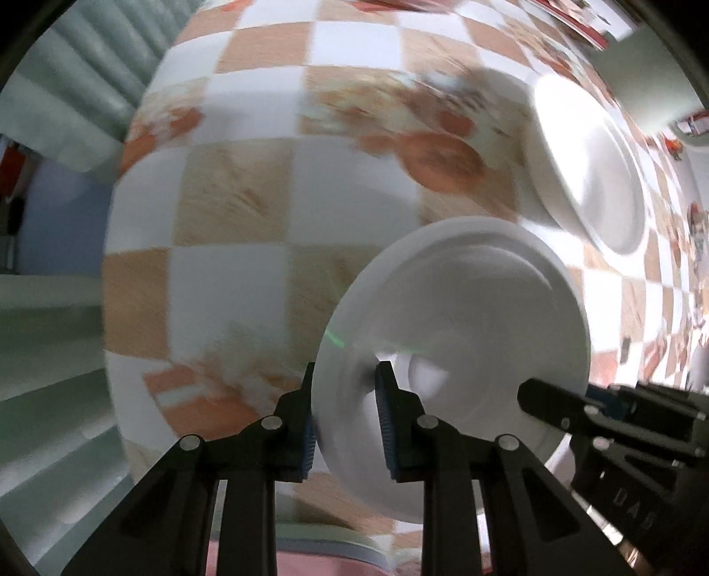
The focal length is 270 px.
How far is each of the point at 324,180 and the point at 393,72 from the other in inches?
4.57

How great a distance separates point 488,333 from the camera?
133 mm

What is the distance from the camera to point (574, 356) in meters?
0.101

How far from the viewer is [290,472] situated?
6.4 cm

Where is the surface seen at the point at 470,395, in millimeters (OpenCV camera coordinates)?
(68, 52, 134)

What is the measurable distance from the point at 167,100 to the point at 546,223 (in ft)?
1.059

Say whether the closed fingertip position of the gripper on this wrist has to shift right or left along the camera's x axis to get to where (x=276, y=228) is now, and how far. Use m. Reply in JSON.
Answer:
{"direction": "left", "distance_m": 0.042}

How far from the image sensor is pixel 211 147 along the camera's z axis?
0.494 ft

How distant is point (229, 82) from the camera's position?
0.148 metres

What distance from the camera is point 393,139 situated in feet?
0.518

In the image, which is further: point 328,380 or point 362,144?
point 362,144

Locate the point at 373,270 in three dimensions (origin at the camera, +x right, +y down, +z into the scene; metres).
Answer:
(0.009, -0.010, 0.091)

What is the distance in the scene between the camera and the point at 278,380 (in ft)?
0.491

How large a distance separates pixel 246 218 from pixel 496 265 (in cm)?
14.0

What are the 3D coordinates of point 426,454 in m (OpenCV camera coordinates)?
(0.022, 0.042, 0.065)

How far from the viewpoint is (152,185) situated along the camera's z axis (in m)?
0.144

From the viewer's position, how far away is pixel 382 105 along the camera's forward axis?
15.7 centimetres

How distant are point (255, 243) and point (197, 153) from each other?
8.4cm

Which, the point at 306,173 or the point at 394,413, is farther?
the point at 306,173

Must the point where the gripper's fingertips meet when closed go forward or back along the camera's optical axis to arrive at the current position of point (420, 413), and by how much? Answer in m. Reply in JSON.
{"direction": "back", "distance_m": 0.050}

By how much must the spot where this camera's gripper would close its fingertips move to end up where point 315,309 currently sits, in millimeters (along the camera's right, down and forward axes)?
(-18, -30, 24)

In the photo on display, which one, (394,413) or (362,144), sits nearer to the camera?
(394,413)

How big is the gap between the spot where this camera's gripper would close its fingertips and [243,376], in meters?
0.064

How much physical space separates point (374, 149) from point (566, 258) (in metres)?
0.170

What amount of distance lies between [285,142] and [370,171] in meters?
0.059
